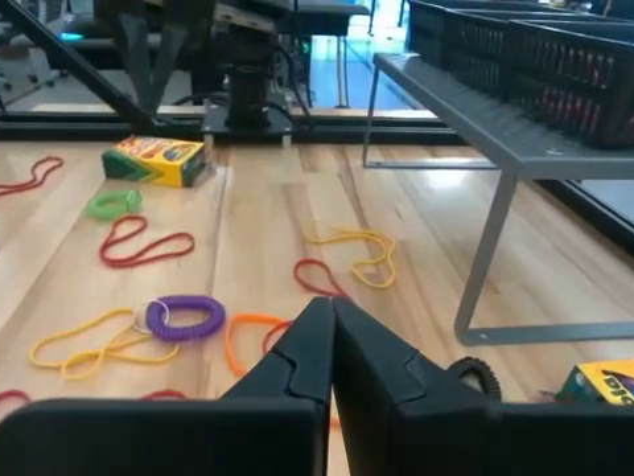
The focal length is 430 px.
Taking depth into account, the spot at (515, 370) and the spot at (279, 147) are 422 millimeters apart.
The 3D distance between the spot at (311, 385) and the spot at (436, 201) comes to 451 millimeters.
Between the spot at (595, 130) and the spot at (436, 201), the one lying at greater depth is the spot at (436, 201).
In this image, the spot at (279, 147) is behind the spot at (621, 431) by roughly 561 millimeters.
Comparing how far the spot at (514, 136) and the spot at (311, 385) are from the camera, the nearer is the spot at (311, 385).
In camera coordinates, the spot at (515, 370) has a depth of 282 millimeters.
